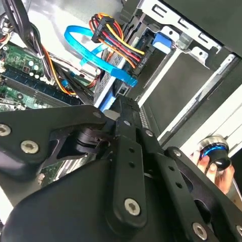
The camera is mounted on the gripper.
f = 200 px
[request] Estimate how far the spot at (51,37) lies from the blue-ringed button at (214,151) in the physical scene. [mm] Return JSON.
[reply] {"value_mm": 393}
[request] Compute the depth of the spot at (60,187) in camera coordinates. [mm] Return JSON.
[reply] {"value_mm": 65}
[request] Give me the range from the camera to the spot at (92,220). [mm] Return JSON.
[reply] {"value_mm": 60}
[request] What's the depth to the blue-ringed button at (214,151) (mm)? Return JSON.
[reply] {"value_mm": 439}
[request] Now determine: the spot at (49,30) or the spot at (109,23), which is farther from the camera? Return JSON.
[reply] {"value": "spot at (49,30)"}
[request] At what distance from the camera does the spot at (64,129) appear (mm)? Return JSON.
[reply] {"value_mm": 90}
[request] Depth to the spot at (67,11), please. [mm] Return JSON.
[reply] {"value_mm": 296}
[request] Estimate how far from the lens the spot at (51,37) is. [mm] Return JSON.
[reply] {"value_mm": 314}
